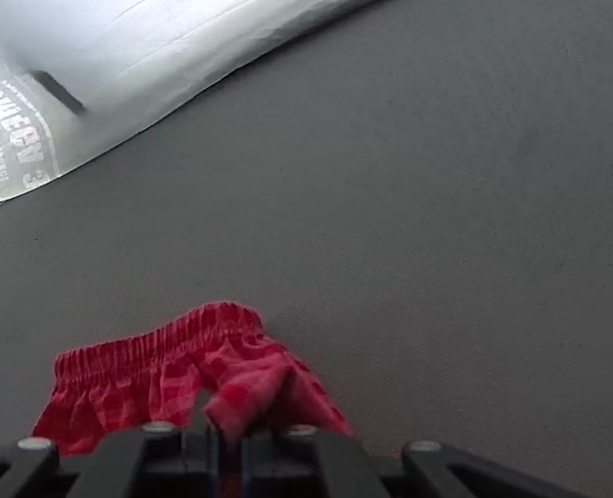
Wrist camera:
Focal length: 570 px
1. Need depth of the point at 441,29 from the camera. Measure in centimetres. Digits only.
37
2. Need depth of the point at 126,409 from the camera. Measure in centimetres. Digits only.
24
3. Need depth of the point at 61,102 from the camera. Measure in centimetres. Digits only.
47
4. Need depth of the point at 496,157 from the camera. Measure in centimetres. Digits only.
30
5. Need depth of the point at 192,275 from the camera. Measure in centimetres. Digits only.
36
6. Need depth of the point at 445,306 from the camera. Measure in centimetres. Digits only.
27
